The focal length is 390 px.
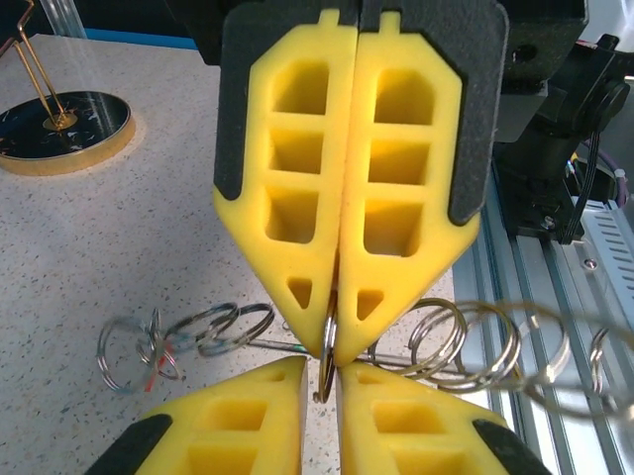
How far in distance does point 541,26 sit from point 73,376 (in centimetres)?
31.4

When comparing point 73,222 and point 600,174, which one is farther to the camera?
point 600,174

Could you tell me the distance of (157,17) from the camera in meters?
0.70

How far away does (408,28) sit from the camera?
68 mm

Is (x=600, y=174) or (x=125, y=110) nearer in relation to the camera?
(x=600, y=174)

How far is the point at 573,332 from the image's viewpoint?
0.971 feet

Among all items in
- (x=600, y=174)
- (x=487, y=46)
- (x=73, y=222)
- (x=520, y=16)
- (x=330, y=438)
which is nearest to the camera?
(x=487, y=46)

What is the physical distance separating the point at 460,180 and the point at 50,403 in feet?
0.96

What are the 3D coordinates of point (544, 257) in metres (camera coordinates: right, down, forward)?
(0.207, 0.019, 0.348)

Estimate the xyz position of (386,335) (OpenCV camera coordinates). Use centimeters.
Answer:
(5.2, 7.4, 28.9)

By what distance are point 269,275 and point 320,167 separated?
0.02 metres

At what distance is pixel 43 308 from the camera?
29.7cm

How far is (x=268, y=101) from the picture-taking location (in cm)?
7.2

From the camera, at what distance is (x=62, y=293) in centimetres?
30.7

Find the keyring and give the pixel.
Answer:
(325, 348)

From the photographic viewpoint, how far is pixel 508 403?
0.26 meters

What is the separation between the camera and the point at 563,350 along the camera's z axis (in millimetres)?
285

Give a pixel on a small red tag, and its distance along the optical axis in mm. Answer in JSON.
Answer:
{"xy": [151, 381], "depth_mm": 260}

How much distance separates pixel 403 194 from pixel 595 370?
0.29 metres
